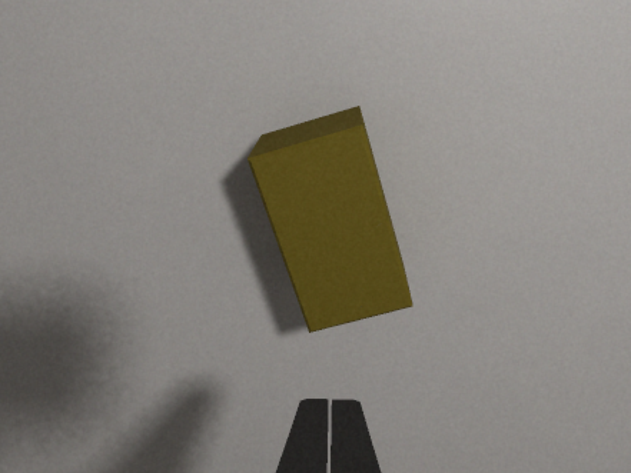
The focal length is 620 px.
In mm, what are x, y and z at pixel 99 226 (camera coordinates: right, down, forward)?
(-100, -4, 291)

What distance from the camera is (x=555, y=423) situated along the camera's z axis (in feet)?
1.051

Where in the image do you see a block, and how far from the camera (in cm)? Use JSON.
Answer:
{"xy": [331, 219], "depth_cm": 23.7}

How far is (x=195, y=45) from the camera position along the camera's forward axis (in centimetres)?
26.0

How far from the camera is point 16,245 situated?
0.296 metres

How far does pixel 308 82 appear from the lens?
264 millimetres

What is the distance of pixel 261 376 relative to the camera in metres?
0.317

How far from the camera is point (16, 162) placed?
0.924 feet

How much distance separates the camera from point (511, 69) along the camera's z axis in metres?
0.258

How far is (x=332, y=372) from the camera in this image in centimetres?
31.4
